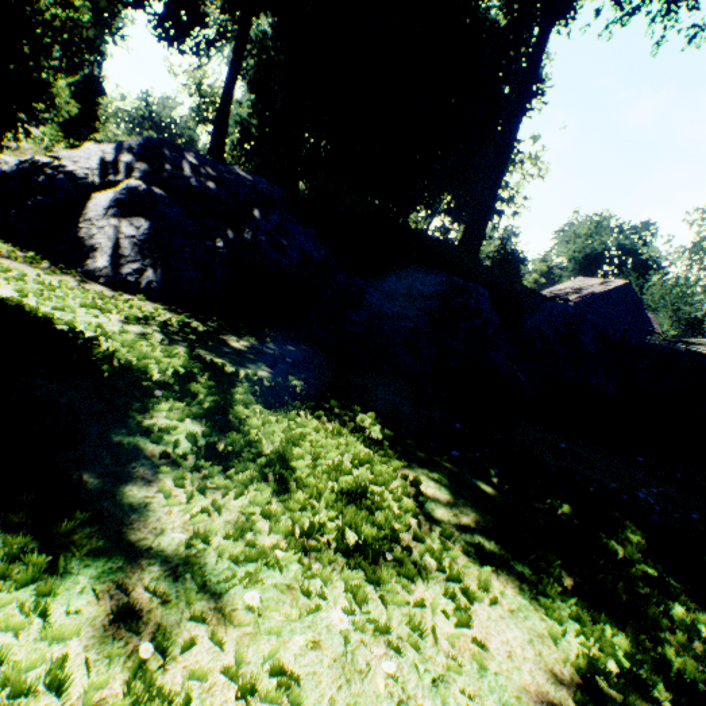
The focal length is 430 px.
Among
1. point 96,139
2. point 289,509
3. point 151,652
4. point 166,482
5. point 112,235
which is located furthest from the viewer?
point 96,139

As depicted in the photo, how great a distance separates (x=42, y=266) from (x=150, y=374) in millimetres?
4509

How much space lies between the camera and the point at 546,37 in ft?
44.4

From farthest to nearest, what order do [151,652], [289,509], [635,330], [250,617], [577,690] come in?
[635,330] > [289,509] > [577,690] > [250,617] > [151,652]

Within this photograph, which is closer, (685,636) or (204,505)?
(204,505)

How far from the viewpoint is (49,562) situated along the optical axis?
189cm

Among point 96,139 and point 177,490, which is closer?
point 177,490

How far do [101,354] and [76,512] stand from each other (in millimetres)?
2350

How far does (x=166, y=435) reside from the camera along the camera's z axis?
10.7 feet

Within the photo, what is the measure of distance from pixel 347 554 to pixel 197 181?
881 cm

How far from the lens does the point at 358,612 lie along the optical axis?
7.30ft

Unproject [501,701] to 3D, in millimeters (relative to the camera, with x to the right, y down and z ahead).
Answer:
(655, 1529, 2008)

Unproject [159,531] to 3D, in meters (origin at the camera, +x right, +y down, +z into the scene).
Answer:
(-1.01, 0.92, 2.31)

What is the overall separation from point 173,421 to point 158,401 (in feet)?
1.24

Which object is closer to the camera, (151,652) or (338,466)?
(151,652)

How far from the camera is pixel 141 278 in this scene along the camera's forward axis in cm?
724

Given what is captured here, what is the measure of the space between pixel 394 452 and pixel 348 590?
2.10 m

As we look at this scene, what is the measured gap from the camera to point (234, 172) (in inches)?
419

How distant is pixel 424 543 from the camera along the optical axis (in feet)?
9.79

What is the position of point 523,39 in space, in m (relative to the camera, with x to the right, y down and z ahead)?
(9.02, -16.63, 21.91)

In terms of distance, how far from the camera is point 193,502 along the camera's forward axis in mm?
2510

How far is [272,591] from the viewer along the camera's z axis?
2154 millimetres

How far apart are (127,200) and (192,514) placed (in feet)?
23.9
